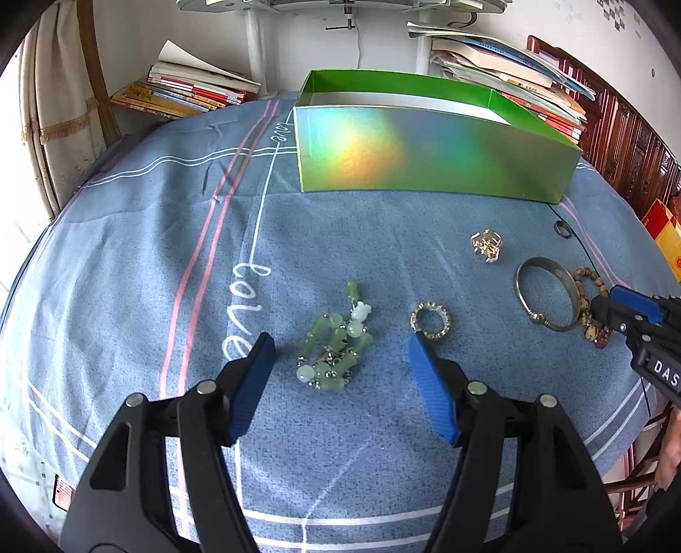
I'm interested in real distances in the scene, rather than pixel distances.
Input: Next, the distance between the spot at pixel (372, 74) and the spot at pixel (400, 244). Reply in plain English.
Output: Measured in 3D, the distance from the spot at pixel (372, 74) to the spot at pixel (400, 244) is 26.1 centimeters.
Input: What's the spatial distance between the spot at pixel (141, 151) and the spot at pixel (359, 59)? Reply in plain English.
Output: The 3D distance between the spot at pixel (141, 151) and the spot at pixel (359, 59) comes to 48.2 centimeters.
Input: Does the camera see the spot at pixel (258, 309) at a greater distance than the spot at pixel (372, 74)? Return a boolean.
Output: False
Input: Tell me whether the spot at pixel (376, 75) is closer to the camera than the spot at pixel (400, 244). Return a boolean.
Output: False
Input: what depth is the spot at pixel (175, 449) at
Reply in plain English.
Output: The spot at pixel (175, 449) appears at a camera distance of 8.4 centimeters.
